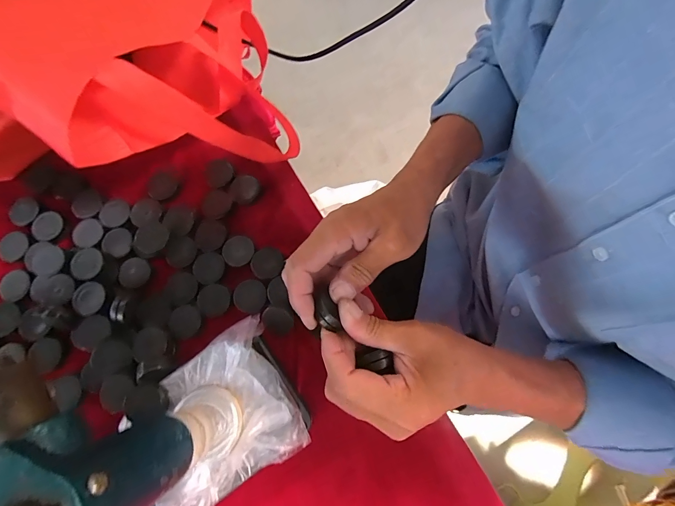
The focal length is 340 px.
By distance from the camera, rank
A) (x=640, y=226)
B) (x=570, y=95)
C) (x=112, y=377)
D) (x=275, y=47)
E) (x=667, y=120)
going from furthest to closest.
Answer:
(x=275, y=47)
(x=112, y=377)
(x=570, y=95)
(x=640, y=226)
(x=667, y=120)

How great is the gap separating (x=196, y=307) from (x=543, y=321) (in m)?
0.348

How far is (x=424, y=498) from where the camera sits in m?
0.297

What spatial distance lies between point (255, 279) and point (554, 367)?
0.891 feet

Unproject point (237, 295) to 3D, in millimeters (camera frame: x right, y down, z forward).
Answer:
(-101, 43, 340)

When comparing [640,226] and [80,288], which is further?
[80,288]

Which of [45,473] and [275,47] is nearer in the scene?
[45,473]

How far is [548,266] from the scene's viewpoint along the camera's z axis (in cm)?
31.2

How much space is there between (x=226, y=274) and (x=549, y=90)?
0.322 metres

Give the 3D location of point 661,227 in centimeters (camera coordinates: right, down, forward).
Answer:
(19.4, -1.5, 20.1)

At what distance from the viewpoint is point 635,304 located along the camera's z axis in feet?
0.737

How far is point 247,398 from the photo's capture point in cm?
28.5

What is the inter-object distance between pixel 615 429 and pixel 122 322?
429mm

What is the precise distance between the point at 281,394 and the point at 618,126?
313mm

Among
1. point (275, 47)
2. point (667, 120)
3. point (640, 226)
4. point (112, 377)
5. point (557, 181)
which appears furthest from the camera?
point (275, 47)

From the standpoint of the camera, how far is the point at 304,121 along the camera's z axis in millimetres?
1305

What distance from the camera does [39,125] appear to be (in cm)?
24.6

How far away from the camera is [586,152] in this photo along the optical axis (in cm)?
23.5

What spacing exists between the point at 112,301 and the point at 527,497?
112.2cm

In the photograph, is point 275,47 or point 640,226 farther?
point 275,47

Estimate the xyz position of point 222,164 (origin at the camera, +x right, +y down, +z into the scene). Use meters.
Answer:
(-0.127, -0.098, 0.374)

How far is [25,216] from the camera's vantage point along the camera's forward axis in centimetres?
36.7

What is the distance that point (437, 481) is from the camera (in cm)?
30.1
